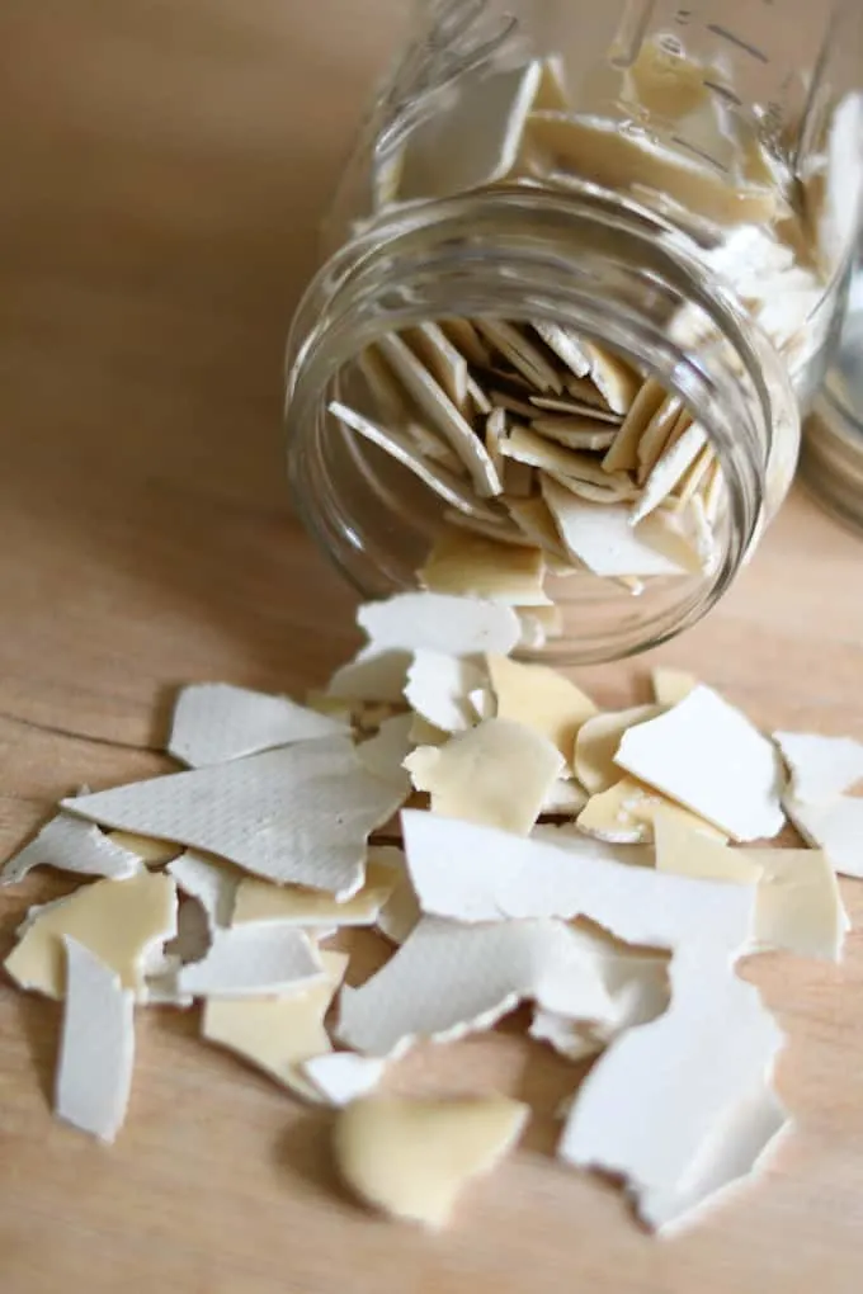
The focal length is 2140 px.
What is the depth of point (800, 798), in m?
0.353
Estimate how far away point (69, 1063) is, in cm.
32.6
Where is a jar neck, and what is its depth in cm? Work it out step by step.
Location: (566, 288)
Endpoints: (306, 297), (795, 405)
Size in the image = √((795 − 306)² + (405 − 297)²) = 501 px
True size ≈ 7.7 cm
Distance = focal length × true size / size in the image = 2140 × 7.7 / 501 = 32.9 cm
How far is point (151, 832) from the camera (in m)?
0.346
